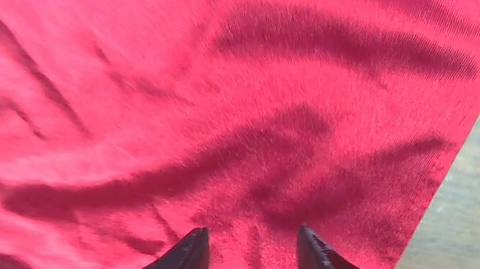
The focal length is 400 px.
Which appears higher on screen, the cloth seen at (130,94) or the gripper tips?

The cloth seen at (130,94).

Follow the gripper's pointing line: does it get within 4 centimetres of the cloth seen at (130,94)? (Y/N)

N.

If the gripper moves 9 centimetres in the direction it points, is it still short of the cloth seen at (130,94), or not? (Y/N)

N.

